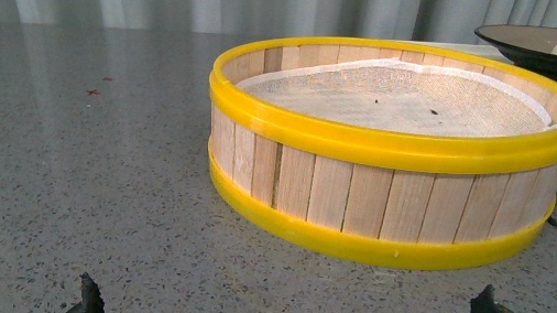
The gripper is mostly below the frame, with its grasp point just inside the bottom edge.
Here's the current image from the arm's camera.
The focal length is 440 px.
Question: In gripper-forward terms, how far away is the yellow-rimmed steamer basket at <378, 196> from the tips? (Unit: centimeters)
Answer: 10.0 cm from the fingertips.

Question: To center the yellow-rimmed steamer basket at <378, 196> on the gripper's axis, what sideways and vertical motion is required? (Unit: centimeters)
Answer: You'd move 5.2 cm right and 2.1 cm down.

